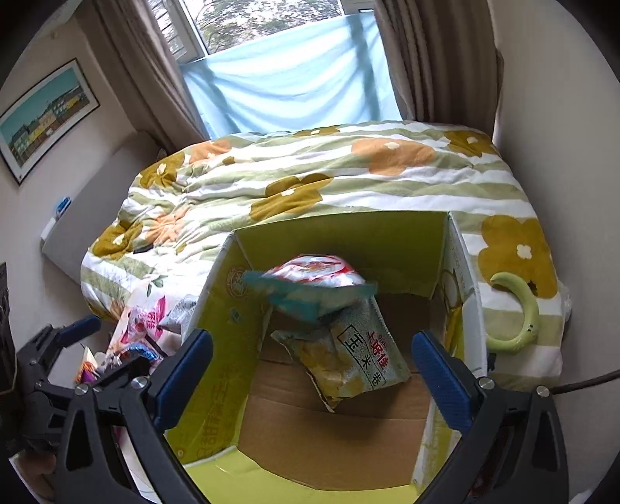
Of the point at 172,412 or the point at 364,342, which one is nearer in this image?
the point at 172,412

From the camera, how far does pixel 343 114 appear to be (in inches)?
46.11

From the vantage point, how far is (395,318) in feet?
0.872

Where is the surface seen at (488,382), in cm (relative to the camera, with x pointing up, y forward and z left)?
(-4.4, 6.3, -6.7)

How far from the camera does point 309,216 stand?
24.6 cm

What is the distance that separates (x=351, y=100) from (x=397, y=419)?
1.409 m

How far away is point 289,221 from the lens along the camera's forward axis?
0.832 feet

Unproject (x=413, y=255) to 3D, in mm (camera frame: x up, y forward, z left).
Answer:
(10, 239, -109)

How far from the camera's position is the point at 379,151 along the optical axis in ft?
2.386

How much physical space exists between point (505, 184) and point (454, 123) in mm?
629

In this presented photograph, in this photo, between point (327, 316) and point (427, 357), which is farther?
point (327, 316)

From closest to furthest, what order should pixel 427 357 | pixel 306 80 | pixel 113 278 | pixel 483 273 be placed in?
pixel 427 357 → pixel 483 273 → pixel 113 278 → pixel 306 80

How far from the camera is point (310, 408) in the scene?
0.237m

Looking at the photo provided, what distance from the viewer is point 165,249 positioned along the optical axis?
0.853 meters

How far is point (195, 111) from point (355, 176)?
4.012 feet

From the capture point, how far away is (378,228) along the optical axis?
23.2 centimetres

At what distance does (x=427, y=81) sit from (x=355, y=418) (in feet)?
4.081

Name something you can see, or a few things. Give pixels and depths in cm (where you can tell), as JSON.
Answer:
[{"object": "green cardboard box", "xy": [217, 333], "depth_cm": 23.6}, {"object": "green corn snack bag", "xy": [349, 357], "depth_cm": 20.2}, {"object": "green crescent toy", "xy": [531, 315]}]
